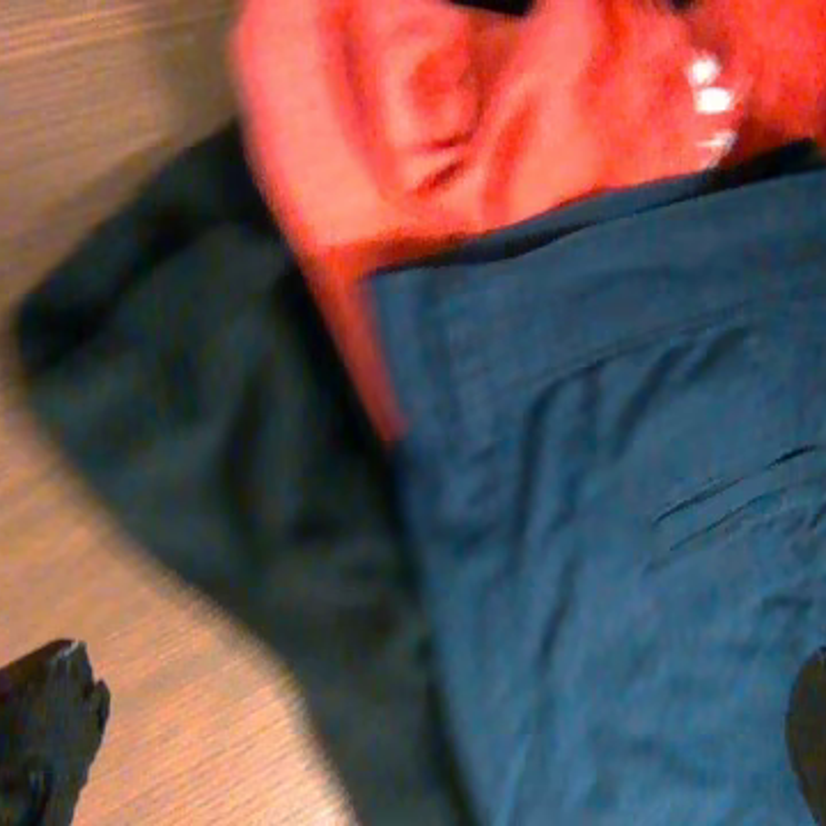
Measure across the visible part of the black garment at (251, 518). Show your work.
Actual size ≈ 6.9 cm
Opposite edges: (162, 559), (381, 460)
Apparent size = sqrt((381 - 162)^2 + (559 - 460)^2) = 240 px
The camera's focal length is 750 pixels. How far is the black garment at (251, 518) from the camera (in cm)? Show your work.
Depth = focal length * actual size / apparent size = 750 * 6.9 / 240 = 21.6 cm
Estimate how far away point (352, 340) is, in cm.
21.9
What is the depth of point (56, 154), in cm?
22.5
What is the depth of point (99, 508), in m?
0.212
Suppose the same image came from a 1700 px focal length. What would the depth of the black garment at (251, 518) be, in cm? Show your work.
Depth = focal length * actual size / apparent size = 1700 * 6.9 / 240 = 48.9 cm
